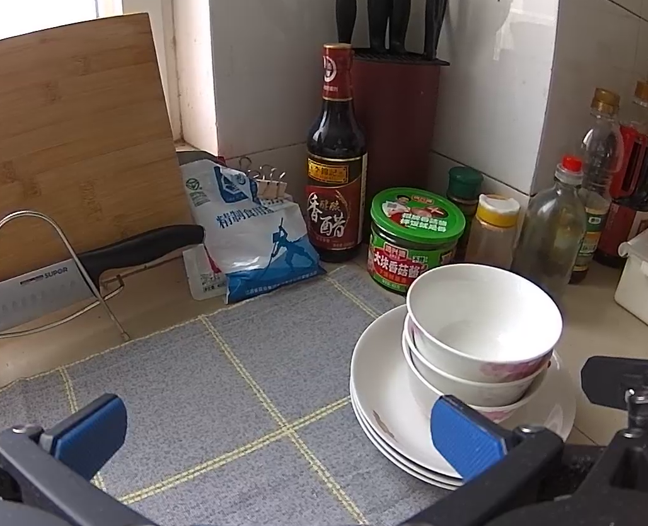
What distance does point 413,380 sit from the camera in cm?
31.6

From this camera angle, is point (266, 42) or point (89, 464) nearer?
point (89, 464)

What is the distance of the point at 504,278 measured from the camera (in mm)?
330

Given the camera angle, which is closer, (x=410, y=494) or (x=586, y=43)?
(x=410, y=494)

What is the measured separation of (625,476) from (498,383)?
0.20m

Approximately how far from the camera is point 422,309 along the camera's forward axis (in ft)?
1.08

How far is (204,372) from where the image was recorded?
0.38m

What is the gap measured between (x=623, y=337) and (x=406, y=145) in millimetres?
328

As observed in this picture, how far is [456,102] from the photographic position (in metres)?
0.52

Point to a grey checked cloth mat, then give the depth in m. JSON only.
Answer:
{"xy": [220, 387], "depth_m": 0.369}

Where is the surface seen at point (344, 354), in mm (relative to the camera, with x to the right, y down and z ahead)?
(18, 80, 408)

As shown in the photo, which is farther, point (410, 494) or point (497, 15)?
point (497, 15)

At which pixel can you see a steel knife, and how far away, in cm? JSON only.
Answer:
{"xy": [19, 298], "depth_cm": 34.7}

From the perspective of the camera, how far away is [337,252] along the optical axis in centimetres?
52.5

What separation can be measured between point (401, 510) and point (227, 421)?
147 millimetres

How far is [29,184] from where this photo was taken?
34.5cm

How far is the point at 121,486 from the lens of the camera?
28.1 cm

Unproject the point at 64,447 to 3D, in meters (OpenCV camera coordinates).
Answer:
(-0.057, 0.041, 0.087)

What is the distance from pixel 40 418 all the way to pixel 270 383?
0.646 ft
